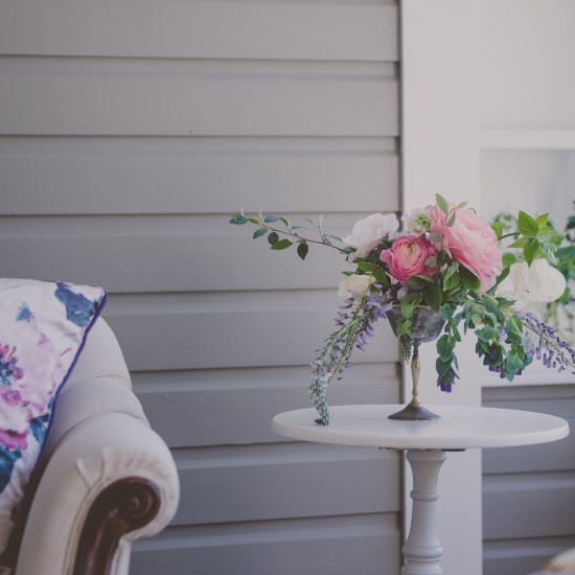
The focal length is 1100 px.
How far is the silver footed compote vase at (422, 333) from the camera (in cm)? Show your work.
Endpoints: (418, 309), (418, 421)
Actual span ≈ 18.0 cm
Span in pixels = 421 − 309 = 112 px
Distance from the camera = focal length × actual span / span in pixels = 1100 × 18.0 / 112 = 176.8 cm
